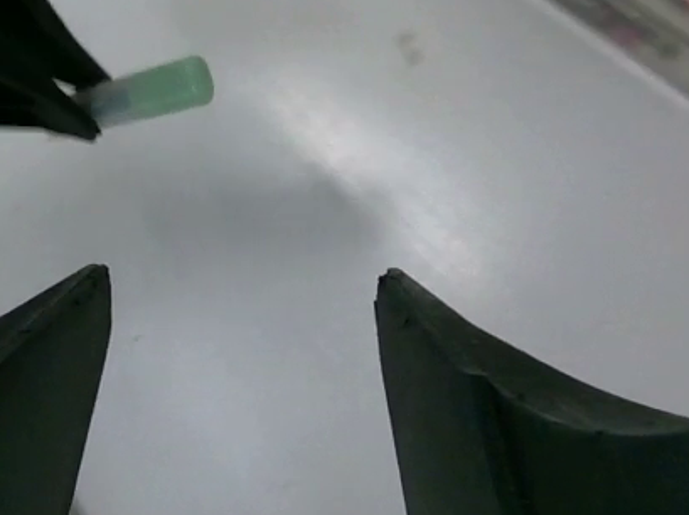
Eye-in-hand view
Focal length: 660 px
| end effector to the green marker seen at (176, 86) axial (centimetres) | 15.3 |
| the green marker seen at (176, 86) left/right of gripper | left |
